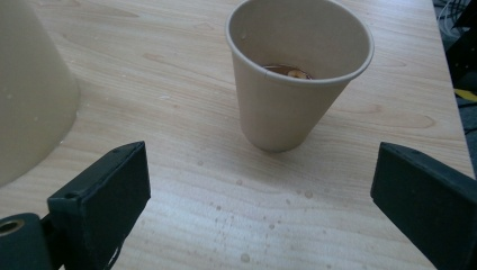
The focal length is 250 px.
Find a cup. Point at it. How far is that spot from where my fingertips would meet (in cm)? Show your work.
Where the fingertips would meet: pixel (257, 149), depth ≈ 11.2 cm
Cup: pixel (305, 35), depth ≈ 16.6 cm
Forward = object depth - fingertip depth = 16.6 - 11.2 = 5.4 cm
Right of the fingertips ≈ 3.7 cm
Down from the fingertips ≈ -7.4 cm
Distance = √(forward² + right² + down²) = √(5.4² + 3.7² + (-7.4)²) = 9.9 cm
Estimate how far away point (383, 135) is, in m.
0.19
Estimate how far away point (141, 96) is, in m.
0.20
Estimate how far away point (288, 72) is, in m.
0.18
